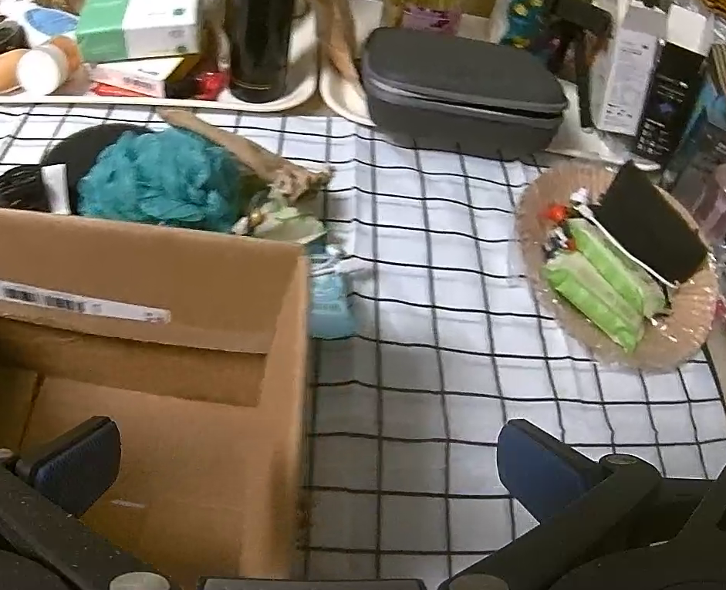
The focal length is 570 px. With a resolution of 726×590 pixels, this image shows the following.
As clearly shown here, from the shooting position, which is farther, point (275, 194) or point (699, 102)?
point (699, 102)

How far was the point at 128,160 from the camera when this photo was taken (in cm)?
37.7

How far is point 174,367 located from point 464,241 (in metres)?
0.281

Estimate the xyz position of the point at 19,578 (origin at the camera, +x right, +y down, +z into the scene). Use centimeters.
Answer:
(-3.7, 3.2, 5.1)

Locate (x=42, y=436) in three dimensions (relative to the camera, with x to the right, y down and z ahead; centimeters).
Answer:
(-21.1, 9.6, 33.4)

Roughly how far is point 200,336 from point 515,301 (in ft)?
0.928

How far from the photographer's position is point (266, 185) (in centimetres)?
43.2

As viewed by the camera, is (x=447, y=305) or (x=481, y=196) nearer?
(x=447, y=305)

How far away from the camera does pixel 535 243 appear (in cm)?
49.7

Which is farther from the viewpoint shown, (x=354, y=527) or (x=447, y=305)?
(x=447, y=305)

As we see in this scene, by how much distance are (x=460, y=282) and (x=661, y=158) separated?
1.145 ft

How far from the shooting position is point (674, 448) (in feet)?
1.366

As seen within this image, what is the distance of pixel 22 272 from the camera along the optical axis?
26.8 cm

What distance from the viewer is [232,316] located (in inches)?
11.42

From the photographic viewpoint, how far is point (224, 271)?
0.876ft

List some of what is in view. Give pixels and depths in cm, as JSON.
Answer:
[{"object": "grey case", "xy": [463, 90], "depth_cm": 52.2}, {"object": "teal bath pouf", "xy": [158, 183], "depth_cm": 38.1}, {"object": "woven plate", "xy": [674, 333], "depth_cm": 47.6}, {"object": "checked tablecloth", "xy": [474, 365], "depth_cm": 43.6}]

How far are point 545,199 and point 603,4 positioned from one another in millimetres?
272

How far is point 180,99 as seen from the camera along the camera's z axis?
1.847 feet
